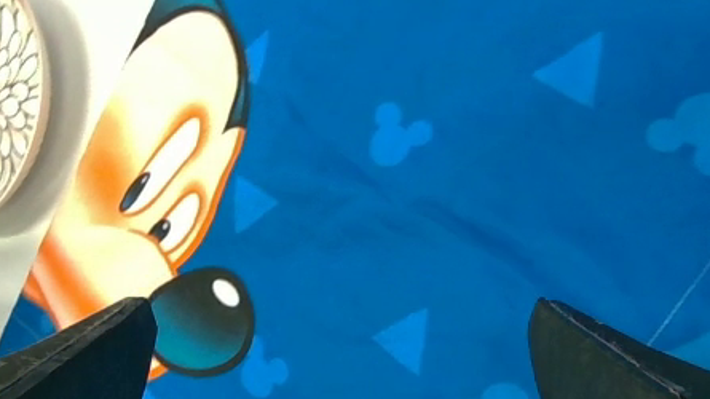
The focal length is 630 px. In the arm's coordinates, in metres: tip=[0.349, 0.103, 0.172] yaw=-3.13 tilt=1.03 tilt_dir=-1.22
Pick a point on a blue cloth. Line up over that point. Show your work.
Blue cloth: pixel (554, 64)
Spot straight below the gripper: (516, 291)
Error right in the image ≈ 0.020 m
Error up in the image ≈ 0.105 m
Image right, in the arm's axes = (cos(yaw), sin(yaw)) = (cos(-3.13), sin(-3.13)) = (-1.000, -0.012)
Image up, in the arm's axes = (-sin(yaw), cos(yaw)) = (0.012, -1.000)
Move = error right * image right + error up * image up = 0.020 * (-1.000, -0.012) + 0.105 * (0.012, -1.000) = (-0.019, -0.105) m
Target = tip + move = (0.349, 0.103) + (-0.019, -0.105) = (0.330, -0.002) m
Distance to move = sqrt((-0.019)^2 + (-0.105)^2) = 0.107 m
Already lined up (within 0.02 m)? 0.107 >= 0.02, so no
